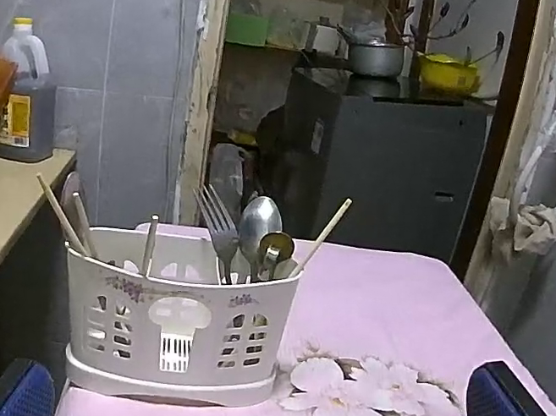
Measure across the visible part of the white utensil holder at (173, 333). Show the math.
True size ≈ 17.4 cm
Edges: (69, 305), (284, 325)
Size in pixels = √((284 - 69)² + (325 - 305)²) = 216 px
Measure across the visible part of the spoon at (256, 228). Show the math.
True size ≈ 5.2 cm
Edges: (241, 253), (274, 201)
Size in pixels = √((274 - 241)² + (253 - 201)²) = 62 px
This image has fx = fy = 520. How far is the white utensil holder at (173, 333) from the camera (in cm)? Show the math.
Distance from the camera = focal length × true size / size in pixels = 520 × 17.4 / 216 = 41.9 cm
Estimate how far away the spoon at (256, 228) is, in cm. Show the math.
Distance from the camera = focal length × true size / size in pixels = 520 × 5.2 / 62 = 43.6 cm
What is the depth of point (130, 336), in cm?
39.2
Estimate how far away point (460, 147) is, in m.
1.450
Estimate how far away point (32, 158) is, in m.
0.850
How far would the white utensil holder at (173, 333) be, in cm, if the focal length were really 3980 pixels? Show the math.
Distance from the camera = focal length × true size / size in pixels = 3980 × 17.4 / 216 = 320.6 cm
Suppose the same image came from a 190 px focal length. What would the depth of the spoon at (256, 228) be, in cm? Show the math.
Distance from the camera = focal length × true size / size in pixels = 190 × 5.2 / 62 = 15.9 cm
